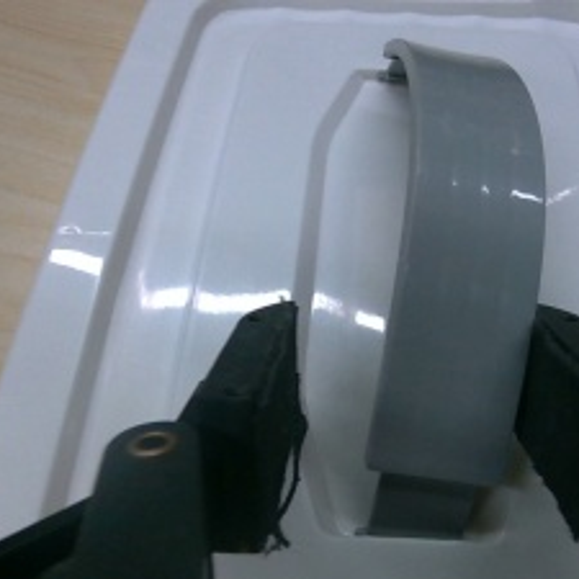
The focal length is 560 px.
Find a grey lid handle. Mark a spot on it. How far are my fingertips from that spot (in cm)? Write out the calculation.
Where the fingertips would meet: pixel (403, 341), depth ~ 11.2 cm
Grey lid handle: pixel (467, 258), depth ~ 8.0 cm
Ahead = object depth - fingertip depth = 8.0 - 11.2 = -3.2 cm
Right of the fingertips ~ 0.6 cm
Down from the fingertips ~ -1.4 cm
Straight-line distance = sqrt(ahead**2 + right**2 + down**2) = sqrt((-3.2)**2 + 0.6**2 + (-1.4)**2) = 3.5 cm
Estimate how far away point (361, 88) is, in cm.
17.4
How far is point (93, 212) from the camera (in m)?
0.146
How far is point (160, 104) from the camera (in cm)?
16.5
